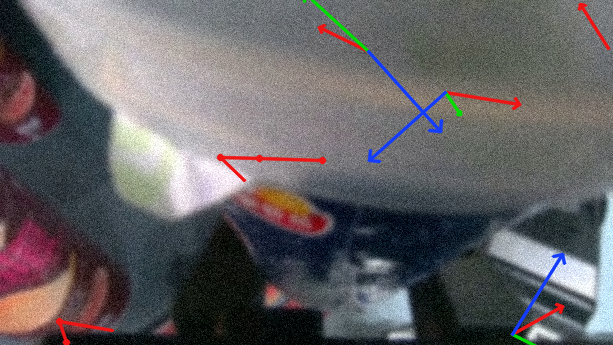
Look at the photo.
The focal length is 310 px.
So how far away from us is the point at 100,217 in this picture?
approx. 25.6 cm
